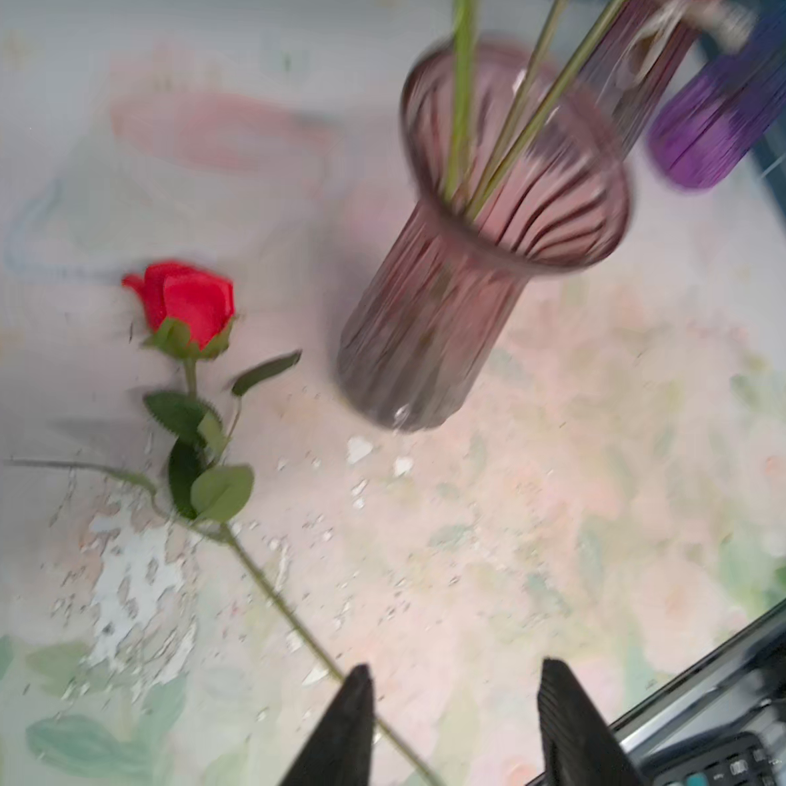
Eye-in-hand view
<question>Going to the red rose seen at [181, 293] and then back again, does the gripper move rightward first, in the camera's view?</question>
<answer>no</answer>
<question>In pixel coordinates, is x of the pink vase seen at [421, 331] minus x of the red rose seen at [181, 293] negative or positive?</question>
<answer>positive</answer>
